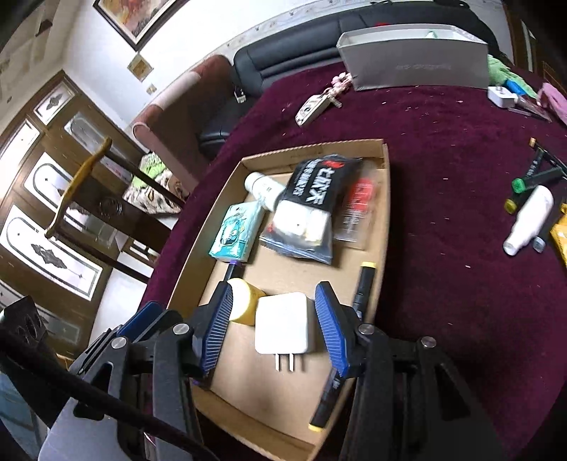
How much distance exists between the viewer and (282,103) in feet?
1.388

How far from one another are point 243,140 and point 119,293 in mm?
2285

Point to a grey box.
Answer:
(415, 60)

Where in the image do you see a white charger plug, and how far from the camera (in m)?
(284, 328), 0.158 m

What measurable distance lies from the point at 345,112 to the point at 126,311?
2169mm

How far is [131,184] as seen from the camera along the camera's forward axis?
7.061 ft

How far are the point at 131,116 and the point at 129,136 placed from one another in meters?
0.363

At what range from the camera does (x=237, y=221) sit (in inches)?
9.99

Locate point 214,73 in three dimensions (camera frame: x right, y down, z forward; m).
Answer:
(-0.424, -1.164, 1.244)

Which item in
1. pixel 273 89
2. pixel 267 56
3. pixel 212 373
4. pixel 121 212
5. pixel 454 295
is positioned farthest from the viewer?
pixel 267 56

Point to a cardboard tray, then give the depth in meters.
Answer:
[381,248], 0.147 meters

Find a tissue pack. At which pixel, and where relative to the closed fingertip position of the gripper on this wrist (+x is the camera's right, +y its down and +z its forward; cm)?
(236,232), offset (-4.2, -3.6, 11.6)

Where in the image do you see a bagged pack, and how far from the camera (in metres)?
[308,202], 0.187 metres

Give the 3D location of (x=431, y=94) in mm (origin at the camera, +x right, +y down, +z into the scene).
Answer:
(263, -227, 232)

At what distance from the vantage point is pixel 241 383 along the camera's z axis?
0.558 ft

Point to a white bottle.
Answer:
[528,220]

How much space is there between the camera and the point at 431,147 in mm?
197

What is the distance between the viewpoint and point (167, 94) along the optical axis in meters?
1.016

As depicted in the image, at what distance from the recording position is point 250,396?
0.519 ft

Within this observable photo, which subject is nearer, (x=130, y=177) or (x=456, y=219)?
(x=456, y=219)

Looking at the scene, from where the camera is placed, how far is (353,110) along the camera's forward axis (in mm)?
303

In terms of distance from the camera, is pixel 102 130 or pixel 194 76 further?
pixel 102 130

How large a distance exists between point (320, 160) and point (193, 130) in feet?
4.157
